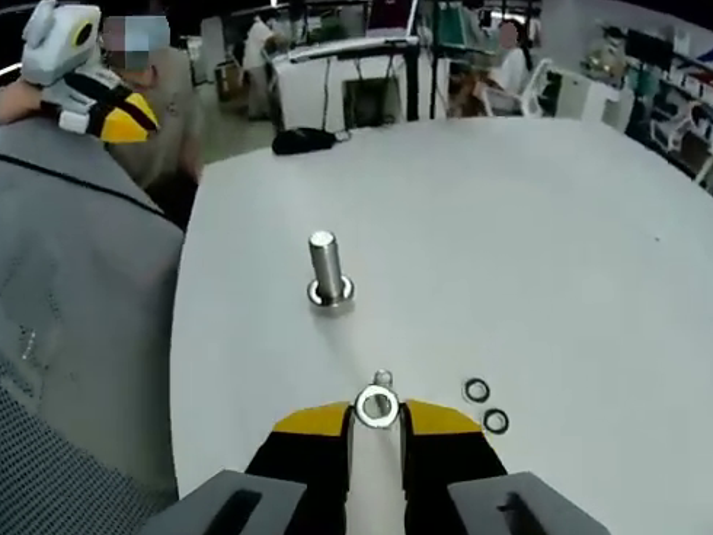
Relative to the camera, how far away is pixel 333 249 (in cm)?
21.0

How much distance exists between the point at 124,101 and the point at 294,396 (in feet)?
1.00

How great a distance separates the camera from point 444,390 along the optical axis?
0.19 metres

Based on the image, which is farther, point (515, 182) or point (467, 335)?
point (515, 182)

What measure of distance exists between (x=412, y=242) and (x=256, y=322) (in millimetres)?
167

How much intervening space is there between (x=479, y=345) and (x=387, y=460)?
108 mm

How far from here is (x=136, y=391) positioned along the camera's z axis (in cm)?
20.0

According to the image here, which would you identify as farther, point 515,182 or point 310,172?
point 310,172

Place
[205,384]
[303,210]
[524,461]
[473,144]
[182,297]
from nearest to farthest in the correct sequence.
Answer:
1. [524,461]
2. [205,384]
3. [182,297]
4. [303,210]
5. [473,144]

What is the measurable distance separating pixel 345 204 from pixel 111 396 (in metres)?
0.32

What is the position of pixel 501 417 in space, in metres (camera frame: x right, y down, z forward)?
(0.094, 0.099, 0.169)

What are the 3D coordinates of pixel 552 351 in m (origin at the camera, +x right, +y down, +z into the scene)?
(0.151, 0.065, 0.198)

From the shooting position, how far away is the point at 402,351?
216mm

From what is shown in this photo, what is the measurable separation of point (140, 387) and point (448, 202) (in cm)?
38.2

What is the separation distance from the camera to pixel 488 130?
55.7 centimetres

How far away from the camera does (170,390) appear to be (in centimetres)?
19.8

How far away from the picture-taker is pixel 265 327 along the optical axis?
0.24 metres

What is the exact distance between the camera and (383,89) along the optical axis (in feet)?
6.05

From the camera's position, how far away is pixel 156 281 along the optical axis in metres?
0.29

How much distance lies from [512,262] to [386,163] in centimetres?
25.2

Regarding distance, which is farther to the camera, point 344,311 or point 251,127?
point 251,127

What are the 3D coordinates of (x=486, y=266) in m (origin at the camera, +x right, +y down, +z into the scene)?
(0.122, -0.001, 0.272)

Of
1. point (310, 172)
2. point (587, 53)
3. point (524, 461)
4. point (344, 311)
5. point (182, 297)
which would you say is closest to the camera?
point (524, 461)
